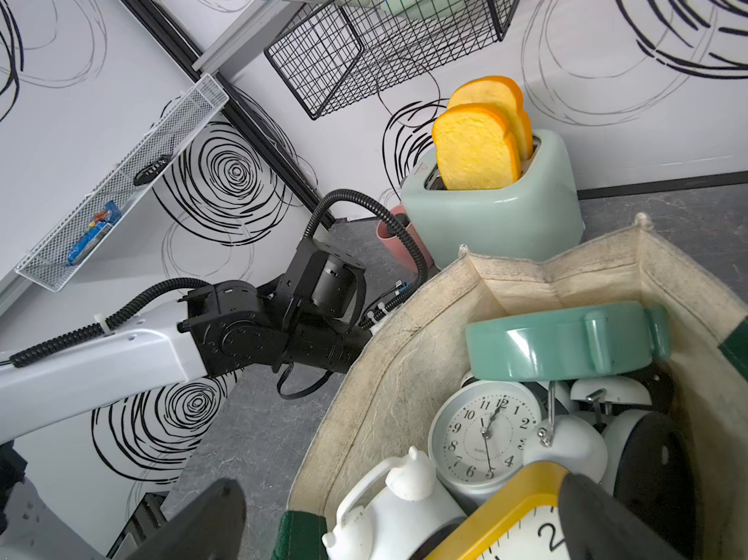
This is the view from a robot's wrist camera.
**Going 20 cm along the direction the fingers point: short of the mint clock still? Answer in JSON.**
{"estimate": false}

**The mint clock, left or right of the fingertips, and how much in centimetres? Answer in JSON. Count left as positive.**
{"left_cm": -9.7}

